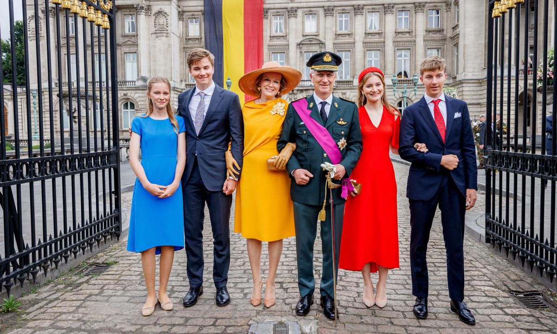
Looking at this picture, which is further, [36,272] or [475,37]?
[475,37]

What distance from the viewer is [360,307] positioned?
423 centimetres

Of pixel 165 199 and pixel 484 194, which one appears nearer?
pixel 165 199

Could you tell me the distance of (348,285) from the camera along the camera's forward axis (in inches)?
192

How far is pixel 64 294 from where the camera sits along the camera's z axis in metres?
4.65

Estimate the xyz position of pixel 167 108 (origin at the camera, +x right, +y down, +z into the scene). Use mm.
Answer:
(-1077, -566, 4281)

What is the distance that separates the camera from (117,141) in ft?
22.8

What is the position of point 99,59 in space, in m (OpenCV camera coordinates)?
(-3.07, -1.84, 7.54)

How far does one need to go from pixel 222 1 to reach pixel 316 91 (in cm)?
693

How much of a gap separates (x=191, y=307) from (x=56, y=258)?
6.76 feet

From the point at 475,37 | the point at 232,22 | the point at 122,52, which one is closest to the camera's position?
the point at 232,22

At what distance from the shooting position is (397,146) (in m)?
4.31

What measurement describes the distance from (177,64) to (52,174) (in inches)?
1699

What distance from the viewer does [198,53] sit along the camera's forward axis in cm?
425

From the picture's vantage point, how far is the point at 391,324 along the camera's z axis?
12.5 ft

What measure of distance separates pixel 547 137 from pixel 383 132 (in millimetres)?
9841

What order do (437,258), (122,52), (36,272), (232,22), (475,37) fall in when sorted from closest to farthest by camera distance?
(36,272), (437,258), (232,22), (475,37), (122,52)

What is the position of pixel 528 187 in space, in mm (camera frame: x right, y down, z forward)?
(7181, 592, 12625)

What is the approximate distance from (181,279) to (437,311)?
2.82 metres

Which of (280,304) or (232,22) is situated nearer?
(280,304)

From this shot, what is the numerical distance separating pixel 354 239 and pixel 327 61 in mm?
1709

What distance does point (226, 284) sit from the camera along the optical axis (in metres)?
4.55

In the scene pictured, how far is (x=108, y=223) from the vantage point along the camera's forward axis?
265 inches
